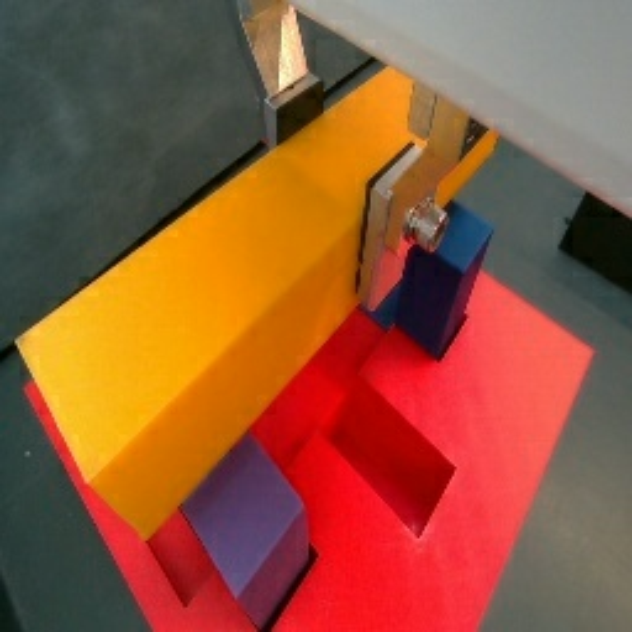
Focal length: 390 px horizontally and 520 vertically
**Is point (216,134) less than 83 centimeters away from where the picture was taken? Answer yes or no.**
yes

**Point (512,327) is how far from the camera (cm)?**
22.7

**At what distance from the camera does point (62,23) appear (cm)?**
30.7

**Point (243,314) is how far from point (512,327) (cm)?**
18.9

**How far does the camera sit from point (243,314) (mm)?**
96

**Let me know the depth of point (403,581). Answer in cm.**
16.7

